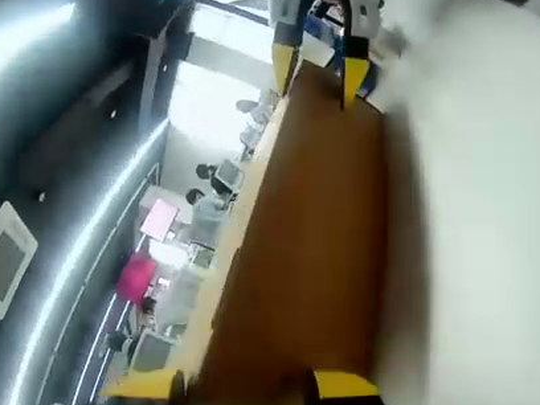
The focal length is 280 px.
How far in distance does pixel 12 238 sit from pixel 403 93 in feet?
9.38

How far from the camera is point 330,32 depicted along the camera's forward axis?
1.107ft

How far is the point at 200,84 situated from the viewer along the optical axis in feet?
15.06

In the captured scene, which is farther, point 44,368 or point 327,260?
point 44,368

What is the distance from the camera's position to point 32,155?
6.204 feet

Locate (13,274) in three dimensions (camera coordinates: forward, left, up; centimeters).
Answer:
(179.2, 248.0, -57.5)

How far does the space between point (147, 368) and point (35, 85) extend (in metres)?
2.73

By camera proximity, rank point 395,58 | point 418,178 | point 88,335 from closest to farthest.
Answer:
1. point 418,178
2. point 395,58
3. point 88,335

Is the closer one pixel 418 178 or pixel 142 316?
pixel 418 178

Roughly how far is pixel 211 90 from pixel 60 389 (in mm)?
6117

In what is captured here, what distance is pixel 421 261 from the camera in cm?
15.0

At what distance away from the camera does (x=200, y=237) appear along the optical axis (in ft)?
11.25

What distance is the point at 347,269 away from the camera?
155 mm

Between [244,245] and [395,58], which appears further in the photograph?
[395,58]

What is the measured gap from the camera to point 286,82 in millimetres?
239

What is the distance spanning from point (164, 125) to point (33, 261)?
356.2 centimetres

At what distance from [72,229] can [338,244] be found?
3.91 meters

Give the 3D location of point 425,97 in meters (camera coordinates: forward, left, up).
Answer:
(0.215, -0.143, 0.102)

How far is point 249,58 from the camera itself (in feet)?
13.85

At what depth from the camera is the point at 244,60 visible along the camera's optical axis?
425.0cm

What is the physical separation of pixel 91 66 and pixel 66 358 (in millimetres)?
4605

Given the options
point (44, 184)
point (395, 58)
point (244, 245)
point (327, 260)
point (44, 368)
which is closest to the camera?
point (244, 245)

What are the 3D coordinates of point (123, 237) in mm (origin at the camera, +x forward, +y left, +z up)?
(4745, 2758, -592)
